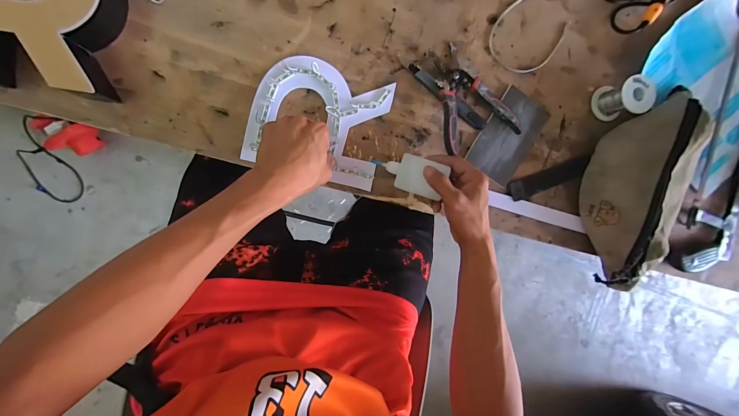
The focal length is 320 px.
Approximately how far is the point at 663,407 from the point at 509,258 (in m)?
0.858

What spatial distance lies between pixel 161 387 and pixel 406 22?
1.786 ft

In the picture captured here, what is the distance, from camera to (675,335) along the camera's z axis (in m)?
1.499

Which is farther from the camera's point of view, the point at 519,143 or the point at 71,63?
the point at 519,143

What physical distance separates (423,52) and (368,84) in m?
0.095

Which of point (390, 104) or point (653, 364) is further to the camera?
point (653, 364)

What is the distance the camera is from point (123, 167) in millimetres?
1086

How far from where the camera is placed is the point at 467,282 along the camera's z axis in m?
0.401

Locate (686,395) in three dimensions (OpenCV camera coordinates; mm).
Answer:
(1551, 913, 1547)

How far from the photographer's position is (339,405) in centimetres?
32.5

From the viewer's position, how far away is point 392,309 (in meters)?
0.444

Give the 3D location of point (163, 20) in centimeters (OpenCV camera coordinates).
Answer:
(-26.4, -24.0, 40.5)

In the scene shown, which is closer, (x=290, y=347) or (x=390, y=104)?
(x=290, y=347)

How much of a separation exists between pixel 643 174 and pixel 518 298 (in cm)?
106.0

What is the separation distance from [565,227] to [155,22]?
0.659 meters

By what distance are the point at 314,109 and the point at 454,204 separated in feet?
0.755

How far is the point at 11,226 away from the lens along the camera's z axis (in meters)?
1.042

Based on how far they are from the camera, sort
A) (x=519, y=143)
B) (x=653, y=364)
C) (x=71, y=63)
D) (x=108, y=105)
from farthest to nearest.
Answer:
(x=653, y=364)
(x=519, y=143)
(x=108, y=105)
(x=71, y=63)

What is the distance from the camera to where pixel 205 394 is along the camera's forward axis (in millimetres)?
300

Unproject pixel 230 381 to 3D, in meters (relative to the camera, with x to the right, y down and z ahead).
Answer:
(-0.136, 0.170, 0.310)

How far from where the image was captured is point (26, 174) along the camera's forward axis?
3.377ft

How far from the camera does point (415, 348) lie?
1.694ft

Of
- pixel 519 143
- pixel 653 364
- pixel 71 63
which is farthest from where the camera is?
pixel 653 364
